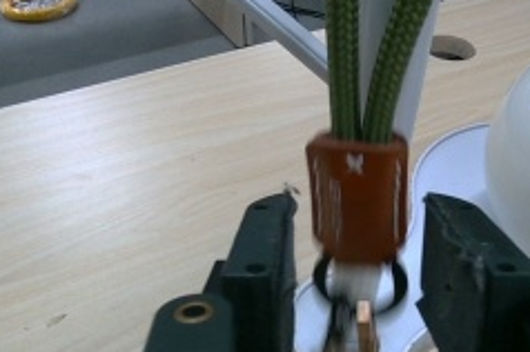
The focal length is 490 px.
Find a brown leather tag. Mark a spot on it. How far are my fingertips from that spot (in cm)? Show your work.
Where the fingertips would meet: pixel (361, 230), depth ~ 11.4 cm
Brown leather tag: pixel (357, 174), depth ~ 9.1 cm
Forward = object depth - fingertip depth = 9.1 - 11.4 = -2.3 cm
Right of the fingertips ~ -0.3 cm
Down from the fingertips ~ -1.2 cm
Straight-line distance = sqrt(forward**2 + right**2 + down**2) = sqrt((-2.3)**2 + (-0.3)**2 + (-1.2)**2) = 2.6 cm
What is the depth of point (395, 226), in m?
0.095
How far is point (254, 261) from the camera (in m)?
0.078
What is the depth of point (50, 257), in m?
0.254
